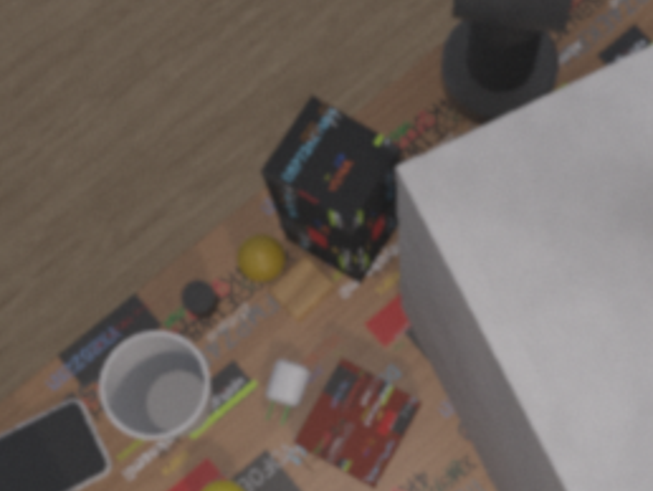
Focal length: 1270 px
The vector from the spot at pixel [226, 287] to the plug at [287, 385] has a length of 4.0 inches.
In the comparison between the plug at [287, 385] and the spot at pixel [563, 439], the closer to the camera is the spot at pixel [563, 439].
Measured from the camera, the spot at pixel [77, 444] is 40.6 inches away.
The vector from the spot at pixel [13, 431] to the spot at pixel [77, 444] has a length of 2.1 inches.
